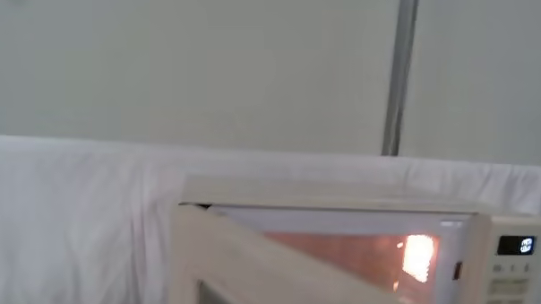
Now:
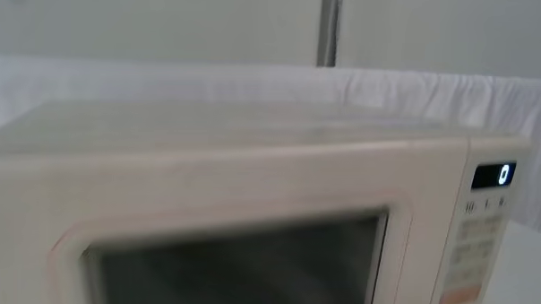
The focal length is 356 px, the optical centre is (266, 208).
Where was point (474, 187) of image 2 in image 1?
[499, 253]
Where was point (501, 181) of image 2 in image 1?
[523, 251]
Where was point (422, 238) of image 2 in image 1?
[456, 288]
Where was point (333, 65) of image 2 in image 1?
[396, 154]
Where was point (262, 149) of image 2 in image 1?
[340, 213]
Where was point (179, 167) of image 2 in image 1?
[290, 219]
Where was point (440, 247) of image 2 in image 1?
[472, 298]
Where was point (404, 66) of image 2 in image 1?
[462, 156]
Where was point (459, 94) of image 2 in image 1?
[511, 182]
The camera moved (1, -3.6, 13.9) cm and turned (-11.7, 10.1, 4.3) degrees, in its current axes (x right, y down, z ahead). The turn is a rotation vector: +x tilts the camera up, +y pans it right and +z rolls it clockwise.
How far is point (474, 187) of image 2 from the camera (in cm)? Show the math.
Match in image 1: (499, 253)
Lens distortion: small
Corrected for the turn = (499, 253) rotated by (11.7, -10.1, -4.3) degrees = (418, 165)
Shift in x = 418 - 474 = -56 px
Pixels from centre = 418 - 266 = 152 px
Depth = (focal length * move right - pixels from centre * move ahead) / shift = (356 * 1 - 152 * 13.9) / (-56) = (356 - 2112.8) / (-56) = -1756.8 / (-56) = 31.4 cm
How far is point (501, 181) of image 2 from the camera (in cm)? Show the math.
Match in image 1: (523, 251)
Lens distortion: small
Corrected for the turn = (523, 251) rotated by (11.7, -10.1, -4.3) degrees = (437, 162)
Shift in x = 437 - 501 = -64 px
Pixels from centre = 437 - 266 = 171 px
Depth = (focal length * move right - pixels from centre * move ahead) / shift = (356 * 1 - 171 * 13.9) / (-64) = (356 - 2376.9) / (-64) = -2020.9 / (-64) = 31.6 cm
